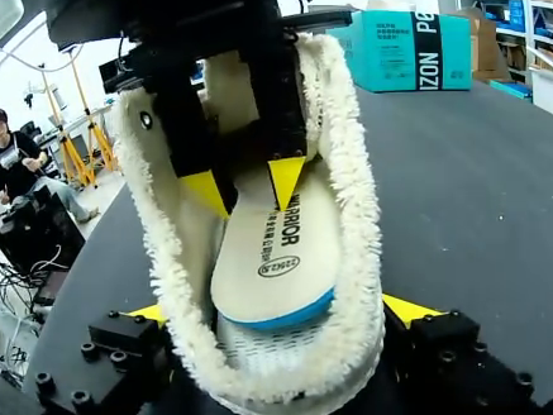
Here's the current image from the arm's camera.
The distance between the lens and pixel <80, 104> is 2682 mm.
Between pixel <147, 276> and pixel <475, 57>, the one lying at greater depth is pixel <475, 57>.
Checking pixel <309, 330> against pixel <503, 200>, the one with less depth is pixel <309, 330>.
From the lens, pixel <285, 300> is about 87 mm away.
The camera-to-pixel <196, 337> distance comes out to 72 mm.
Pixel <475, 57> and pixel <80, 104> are 4373 mm apart.
